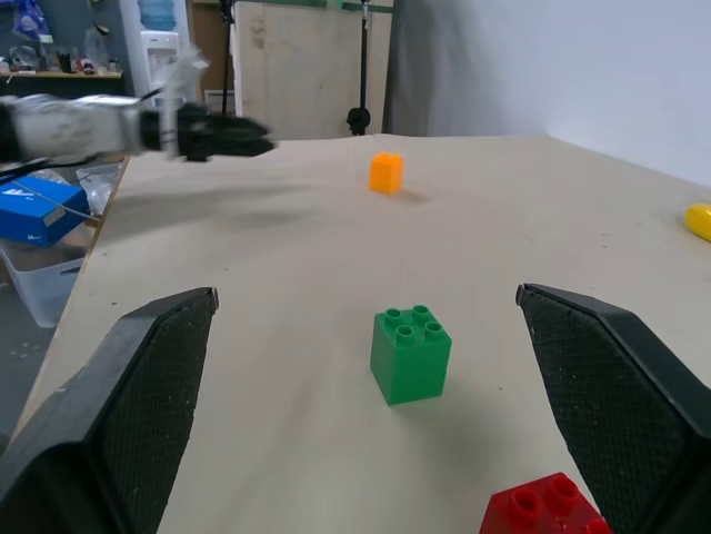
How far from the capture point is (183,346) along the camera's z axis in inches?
3.26

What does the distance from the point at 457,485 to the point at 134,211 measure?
1.264 feet

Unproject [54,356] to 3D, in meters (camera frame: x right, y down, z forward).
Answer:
(-0.165, 0.052, 0.244)

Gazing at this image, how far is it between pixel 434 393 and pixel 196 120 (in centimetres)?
34.4

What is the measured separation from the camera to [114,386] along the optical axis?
0.061 meters

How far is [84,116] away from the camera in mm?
402

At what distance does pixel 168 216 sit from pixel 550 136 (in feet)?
2.611

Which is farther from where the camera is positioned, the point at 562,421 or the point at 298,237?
the point at 298,237

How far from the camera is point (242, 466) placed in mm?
188

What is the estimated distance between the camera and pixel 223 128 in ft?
1.424

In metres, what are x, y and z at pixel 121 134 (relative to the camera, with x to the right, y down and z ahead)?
(-0.218, -0.125, 0.419)

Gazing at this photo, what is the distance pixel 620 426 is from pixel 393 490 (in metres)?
0.135

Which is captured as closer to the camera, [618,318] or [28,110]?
[618,318]

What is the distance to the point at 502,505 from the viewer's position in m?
0.139

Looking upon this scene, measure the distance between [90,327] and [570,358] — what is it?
0.908ft

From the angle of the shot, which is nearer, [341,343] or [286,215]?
[341,343]

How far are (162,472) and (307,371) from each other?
0.175 meters

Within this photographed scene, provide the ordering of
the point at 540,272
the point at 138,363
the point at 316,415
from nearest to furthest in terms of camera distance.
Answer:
the point at 138,363 → the point at 316,415 → the point at 540,272

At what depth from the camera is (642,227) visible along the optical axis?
1.540 ft

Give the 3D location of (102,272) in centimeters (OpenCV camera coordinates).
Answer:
(-18.6, 0.6, 33.0)

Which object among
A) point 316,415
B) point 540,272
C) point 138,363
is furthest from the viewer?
point 540,272

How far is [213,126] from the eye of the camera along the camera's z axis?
431 millimetres

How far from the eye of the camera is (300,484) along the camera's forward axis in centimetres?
18.2
